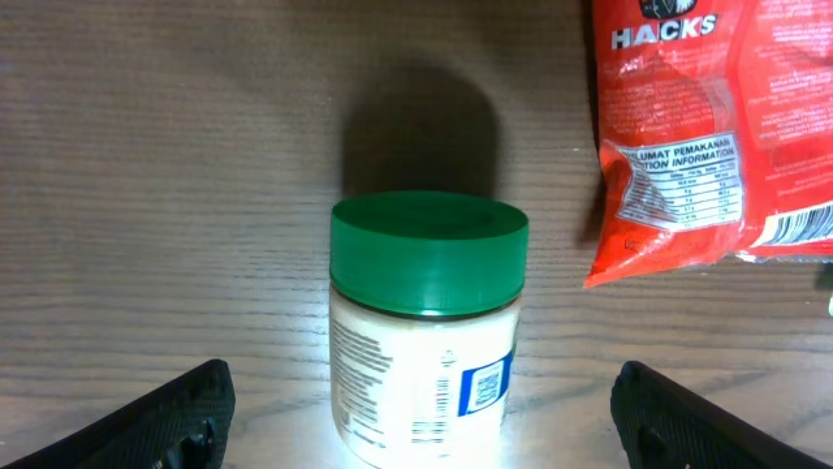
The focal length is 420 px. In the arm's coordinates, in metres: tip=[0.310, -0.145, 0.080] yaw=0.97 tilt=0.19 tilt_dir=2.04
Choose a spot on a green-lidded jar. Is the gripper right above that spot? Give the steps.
Green-lidded jar: at (423, 325)
Where the gripper would land: (408, 331)
Offset right in the image ~ 0.004 m
Offset up in the image ~ 0.003 m
Image right, in the arm's axes = (cos(yaw), sin(yaw)) = (cos(0.97), sin(0.97)) = (0.565, 0.825)
Image up, in the arm's axes = (-sin(yaw), cos(yaw)) = (-0.825, 0.565)
Move = offset right * image right + offset up * image up = 0.004 * (0.565, 0.825) + 0.003 * (-0.825, 0.565) = (0.000, 0.005) m
Target = tip + move = (0.310, -0.145) + (0.000, 0.005) = (0.310, -0.140) m
Distance to move = sqrt(0.000**2 + 0.005**2) = 0.005 m
Lined up (within 0.02 m)? 0.005 < 0.02, so yes
